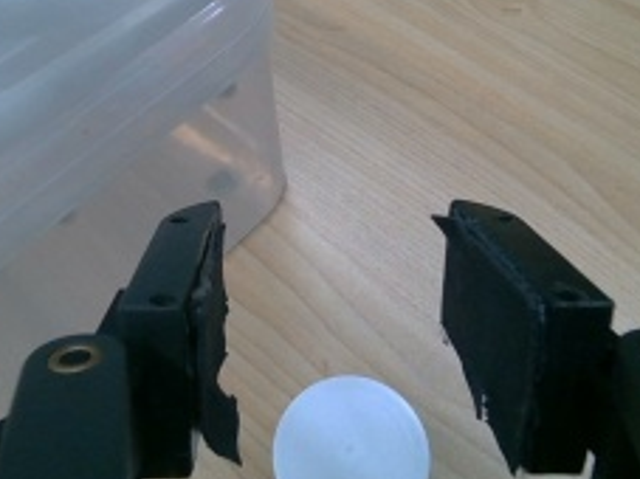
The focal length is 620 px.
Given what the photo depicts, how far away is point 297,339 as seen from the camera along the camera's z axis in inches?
9.04

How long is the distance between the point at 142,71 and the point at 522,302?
0.372ft

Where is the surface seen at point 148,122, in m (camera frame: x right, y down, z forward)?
(-0.046, -0.031, 0.158)

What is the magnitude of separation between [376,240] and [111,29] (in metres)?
0.14

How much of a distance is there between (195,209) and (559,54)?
24.1 cm

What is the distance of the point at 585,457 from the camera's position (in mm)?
78

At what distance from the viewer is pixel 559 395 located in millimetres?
75

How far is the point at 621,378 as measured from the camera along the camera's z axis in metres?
0.07

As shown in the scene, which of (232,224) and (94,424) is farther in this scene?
(232,224)

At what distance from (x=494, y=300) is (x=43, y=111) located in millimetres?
109

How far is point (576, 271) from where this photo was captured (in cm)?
7.9

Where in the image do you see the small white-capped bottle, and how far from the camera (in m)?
(351,457), 0.158 m

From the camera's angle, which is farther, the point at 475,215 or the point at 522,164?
the point at 522,164

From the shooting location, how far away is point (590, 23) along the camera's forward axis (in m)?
0.30

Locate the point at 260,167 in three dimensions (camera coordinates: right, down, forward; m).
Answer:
(-0.023, -0.027, 0.231)

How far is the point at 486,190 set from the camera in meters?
0.26

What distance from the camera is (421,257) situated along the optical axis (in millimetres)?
244

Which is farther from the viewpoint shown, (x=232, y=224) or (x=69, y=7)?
(x=232, y=224)
